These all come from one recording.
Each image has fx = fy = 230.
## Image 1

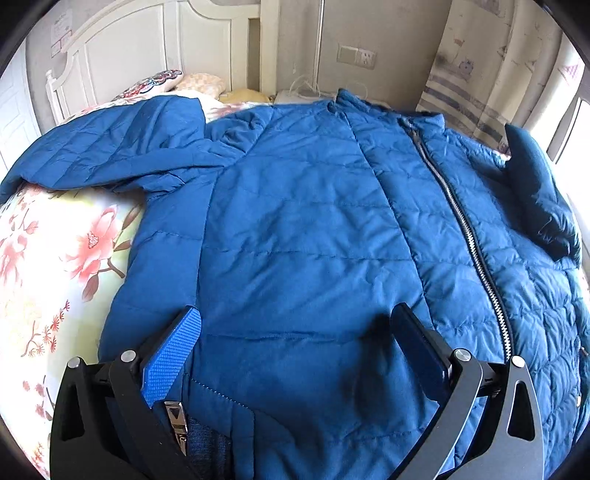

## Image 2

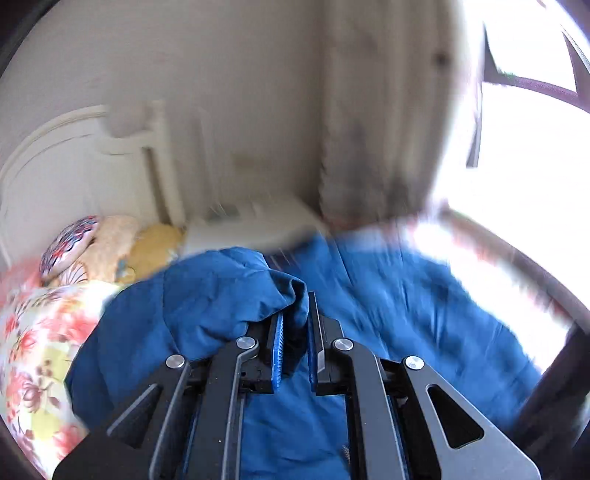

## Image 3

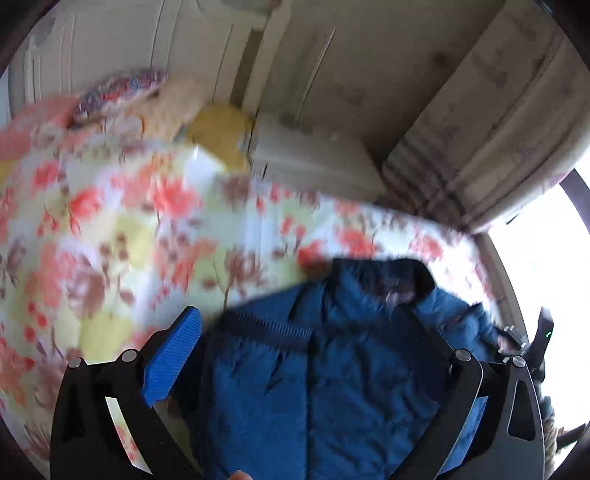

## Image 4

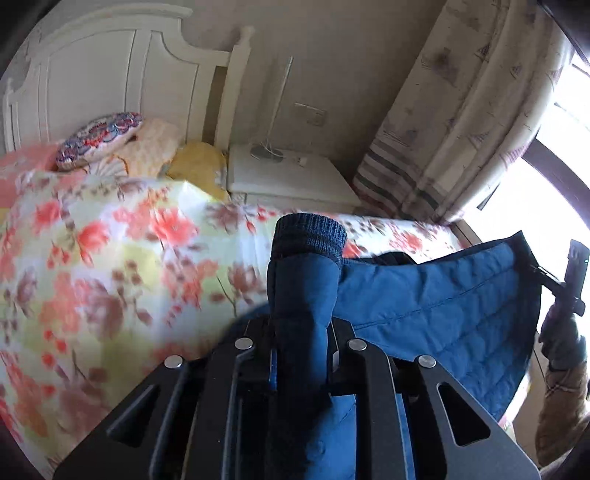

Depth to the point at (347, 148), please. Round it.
approximately 44 in
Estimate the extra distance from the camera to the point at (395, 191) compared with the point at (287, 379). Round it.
approximately 32 in
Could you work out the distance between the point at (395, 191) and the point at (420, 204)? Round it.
approximately 6 in
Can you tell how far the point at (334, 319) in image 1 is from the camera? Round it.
approximately 4 in
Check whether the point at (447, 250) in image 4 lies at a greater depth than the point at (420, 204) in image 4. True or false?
false
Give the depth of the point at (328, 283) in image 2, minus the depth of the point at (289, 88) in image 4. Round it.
-20 in
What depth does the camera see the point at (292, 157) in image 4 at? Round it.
approximately 39 in
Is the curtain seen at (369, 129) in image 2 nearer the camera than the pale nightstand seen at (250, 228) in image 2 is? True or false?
true
